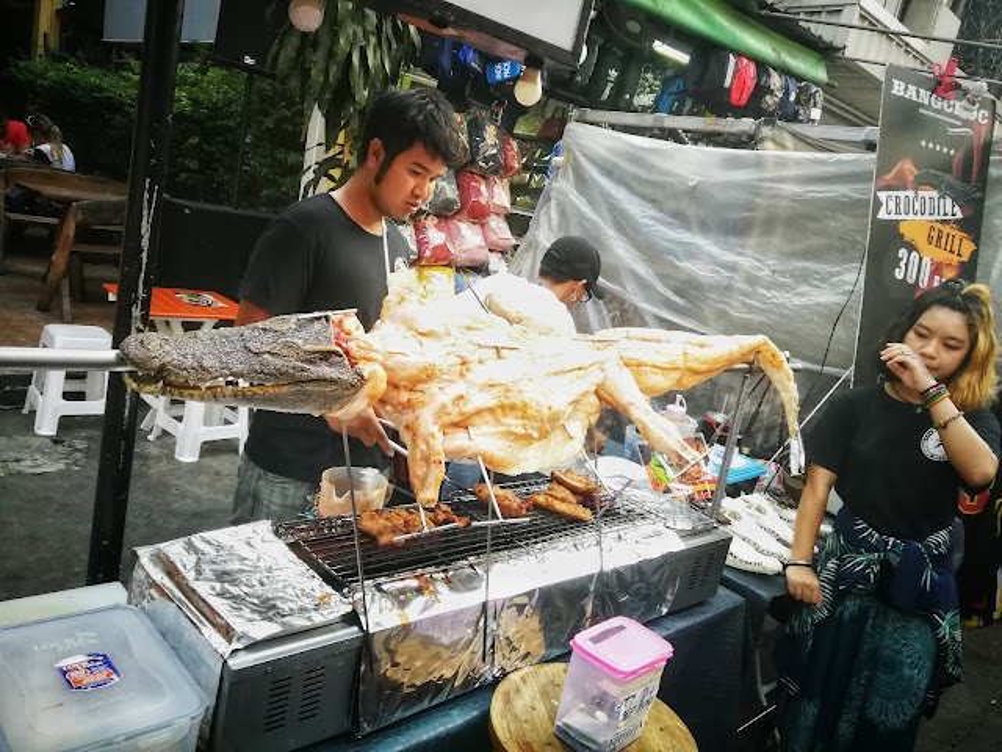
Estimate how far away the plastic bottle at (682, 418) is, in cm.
410.9
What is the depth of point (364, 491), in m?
2.314
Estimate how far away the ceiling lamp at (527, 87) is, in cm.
251.0
